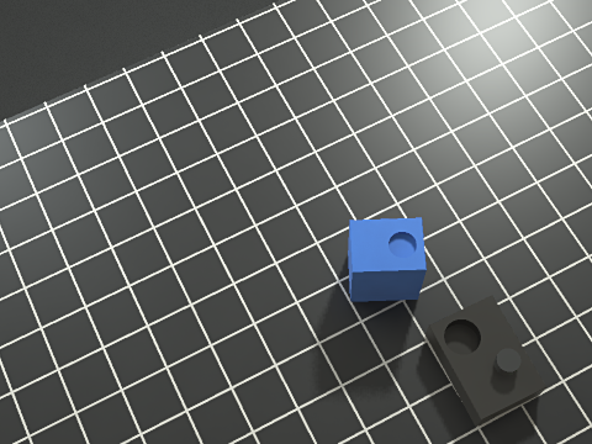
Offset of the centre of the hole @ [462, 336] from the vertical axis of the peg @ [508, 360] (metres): 0.042
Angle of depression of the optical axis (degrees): 66
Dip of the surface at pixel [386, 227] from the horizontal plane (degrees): 0
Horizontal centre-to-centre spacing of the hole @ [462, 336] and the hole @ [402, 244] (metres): 0.083
